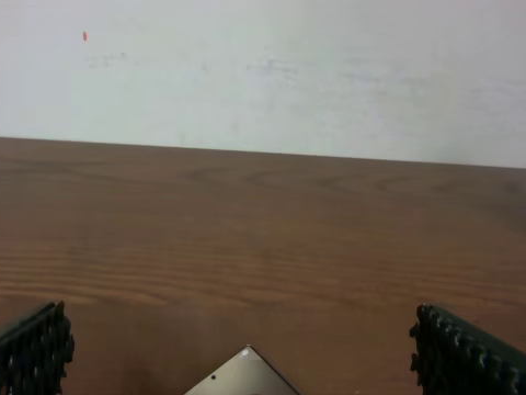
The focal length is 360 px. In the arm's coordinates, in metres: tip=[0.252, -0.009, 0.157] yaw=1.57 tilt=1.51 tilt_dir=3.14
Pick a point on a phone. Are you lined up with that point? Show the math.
Phone: pixel (244, 376)
Spot straight below the gripper: below the image
Offset right in the image ≈ 0.013 m
Offset up in the image ≈ 0.092 m
Image right, in the arm's axes = (cos(yaw), sin(yaw)) = (cos(1.57), sin(1.57)) = (0.001, 1.000)
Image up, in the arm's axes = (-sin(yaw), cos(yaw)) = (-1.000, 0.001)
Move = offset right × image right + offset up × image up = 0.013 × (0.001, 1.000) + 0.092 × (-1.000, 0.001) = (-0.092, 0.013) m
Goal = tip + move = (0.252, -0.009) + (-0.092, 0.013) = (0.160, 0.004) m
Distance to move = √((-0.092)² + 0.013²) = 0.093 m
Lined up (within 0.02 m)? 0.093 ≥ 0.02, so no
